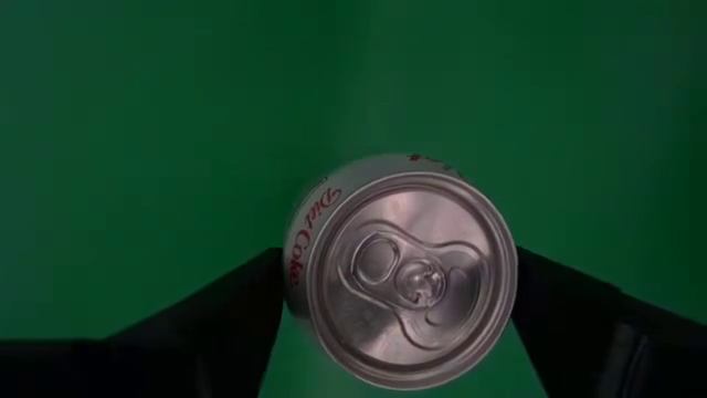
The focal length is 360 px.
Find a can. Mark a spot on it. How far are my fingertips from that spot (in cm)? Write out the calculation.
Where the fingertips would meet: pixel (389, 264), depth ~ 11.0 cm
Can: pixel (401, 260), depth ~ 8.5 cm
Forward = object depth - fingertip depth = 8.5 - 11.0 = -2.5 cm
Right of the fingertips ~ 0.1 cm
Down from the fingertips ~ -0.5 cm
Straight-line distance = sqrt(forward**2 + right**2 + down**2) = sqrt((-2.5)**2 + 0.1**2 + (-0.5)**2) = 2.6 cm
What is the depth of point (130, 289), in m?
0.192
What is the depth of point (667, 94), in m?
0.229
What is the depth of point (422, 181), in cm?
8.3
